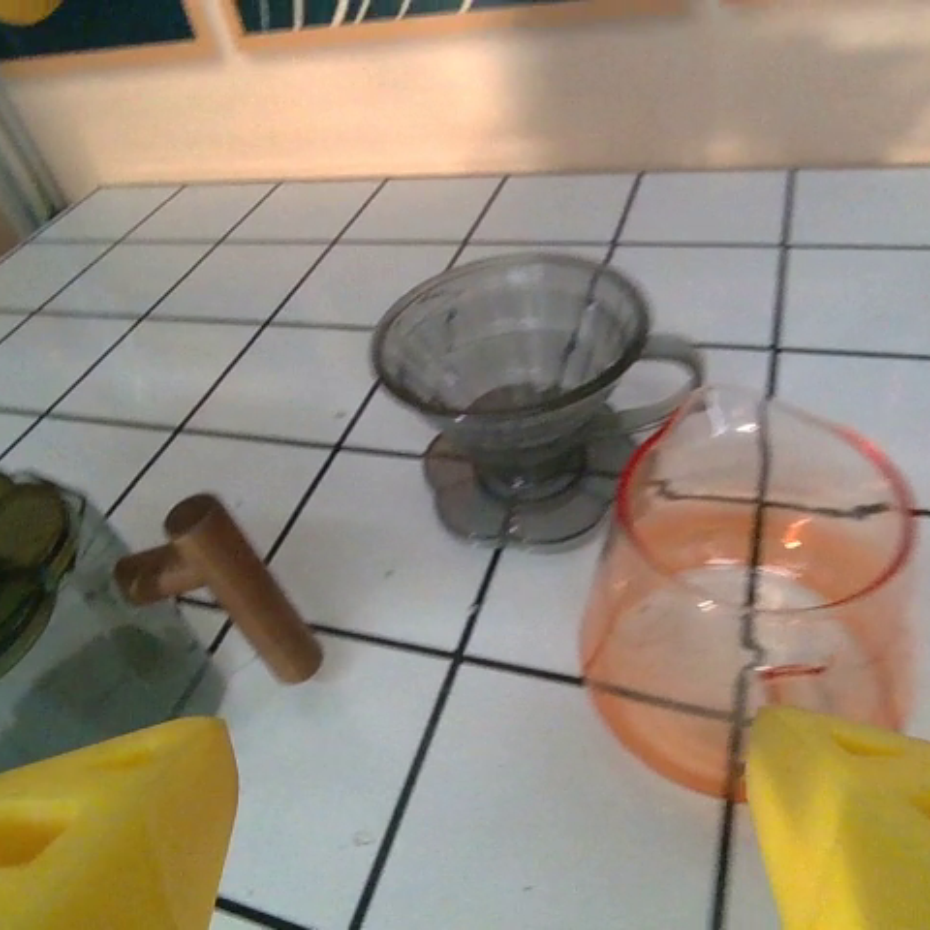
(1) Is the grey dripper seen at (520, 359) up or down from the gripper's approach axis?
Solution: down
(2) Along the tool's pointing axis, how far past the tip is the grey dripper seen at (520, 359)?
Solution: roughly 253 mm
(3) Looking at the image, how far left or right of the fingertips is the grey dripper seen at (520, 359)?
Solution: right by 19 mm
